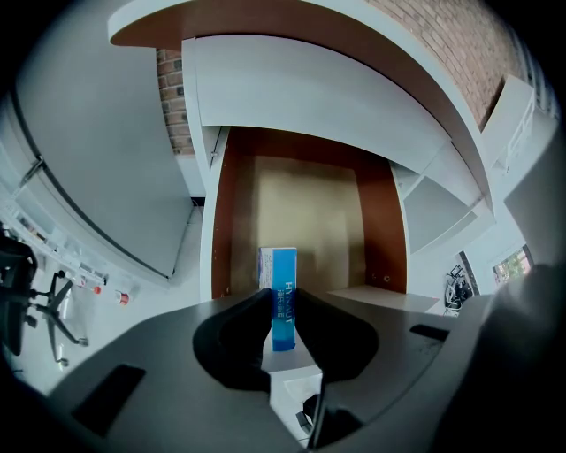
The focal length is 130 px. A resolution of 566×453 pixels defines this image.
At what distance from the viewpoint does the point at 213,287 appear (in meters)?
0.129

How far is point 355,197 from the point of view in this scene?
299 millimetres

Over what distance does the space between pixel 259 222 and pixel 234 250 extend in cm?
6.8

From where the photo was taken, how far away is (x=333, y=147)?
0.256 m

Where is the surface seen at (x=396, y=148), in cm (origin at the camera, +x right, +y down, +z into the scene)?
(14.0, -9.6, 12.2)

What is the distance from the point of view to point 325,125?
0.110m

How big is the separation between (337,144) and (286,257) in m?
0.272

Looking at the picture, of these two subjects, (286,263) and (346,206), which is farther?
(346,206)

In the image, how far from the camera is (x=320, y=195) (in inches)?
11.07

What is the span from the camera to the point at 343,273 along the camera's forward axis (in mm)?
256

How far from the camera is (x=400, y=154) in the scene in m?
0.129

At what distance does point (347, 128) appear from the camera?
111mm

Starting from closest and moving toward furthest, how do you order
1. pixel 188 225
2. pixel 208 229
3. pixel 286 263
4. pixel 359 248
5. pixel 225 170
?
pixel 286 263, pixel 208 229, pixel 225 170, pixel 359 248, pixel 188 225

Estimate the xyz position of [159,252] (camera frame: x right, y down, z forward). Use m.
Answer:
(-0.573, 0.124, 0.485)

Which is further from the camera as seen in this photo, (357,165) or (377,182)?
(357,165)

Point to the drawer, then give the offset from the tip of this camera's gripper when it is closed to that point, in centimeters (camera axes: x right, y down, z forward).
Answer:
(309, 221), offset (4.4, -6.2, 15.4)

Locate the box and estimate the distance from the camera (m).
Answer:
(284, 295), 0.103 m

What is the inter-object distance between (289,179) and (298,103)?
0.184 meters

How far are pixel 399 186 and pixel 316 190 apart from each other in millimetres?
168
